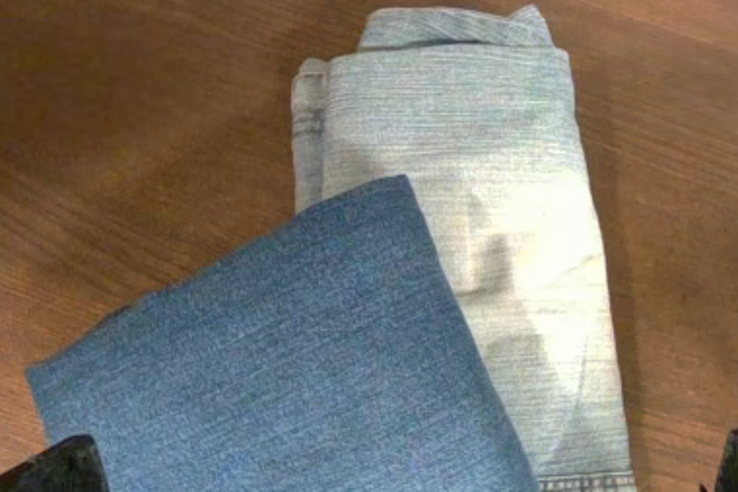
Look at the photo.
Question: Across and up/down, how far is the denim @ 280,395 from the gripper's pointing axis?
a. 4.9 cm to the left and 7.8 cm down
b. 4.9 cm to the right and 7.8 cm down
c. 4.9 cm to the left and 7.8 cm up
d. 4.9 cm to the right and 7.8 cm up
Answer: a.

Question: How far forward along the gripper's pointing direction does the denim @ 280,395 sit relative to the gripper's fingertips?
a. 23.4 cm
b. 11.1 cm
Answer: b.

